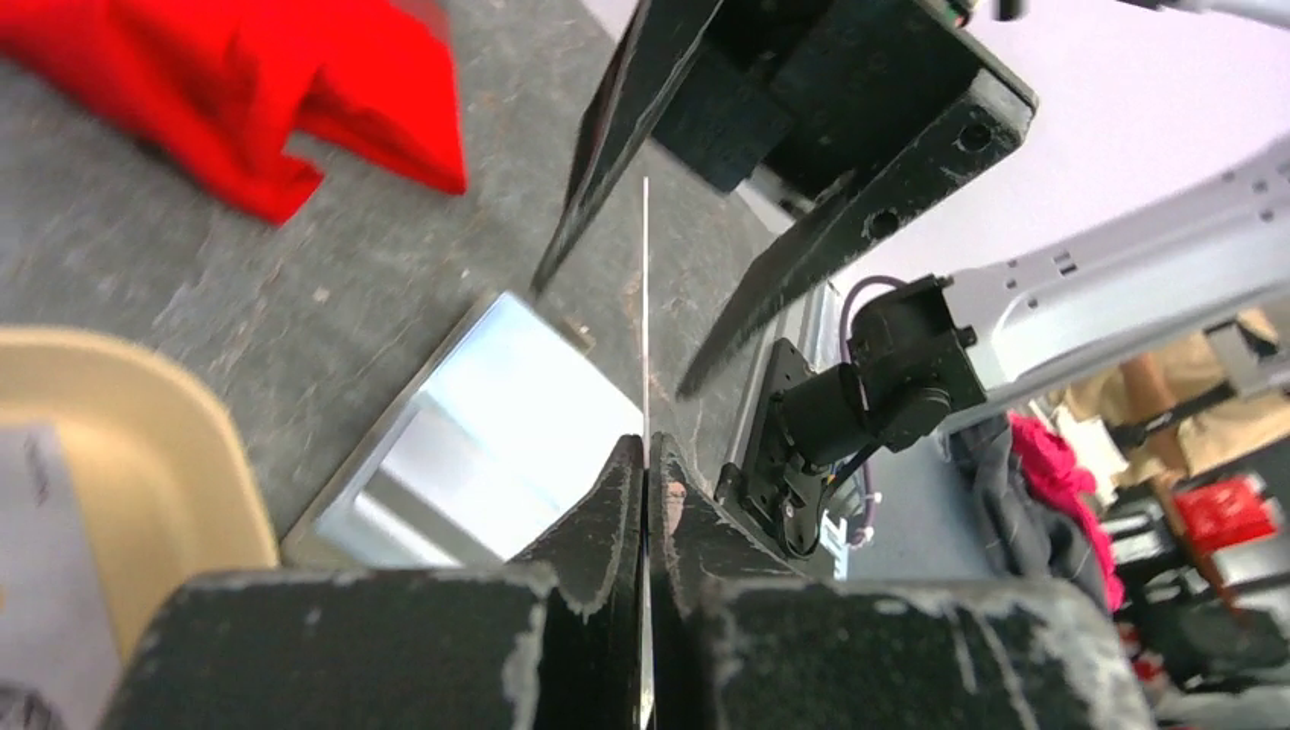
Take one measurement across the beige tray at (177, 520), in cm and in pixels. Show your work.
Real span ≈ 4.8 cm
Edge pixels: (74, 486), (223, 409)
Span in pixels = sqrt((223 - 74)^2 + (486 - 409)^2) = 168 px
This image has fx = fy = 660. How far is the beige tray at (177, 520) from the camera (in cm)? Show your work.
Depth = focal length * real span / span in pixels = 660 * 4.8 / 168 = 18.9 cm
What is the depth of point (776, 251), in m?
0.212
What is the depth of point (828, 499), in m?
0.488
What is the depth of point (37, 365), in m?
0.162
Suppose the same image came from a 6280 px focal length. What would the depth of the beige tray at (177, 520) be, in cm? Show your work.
Depth = focal length * real span / span in pixels = 6280 * 4.8 / 168 = 179.4 cm
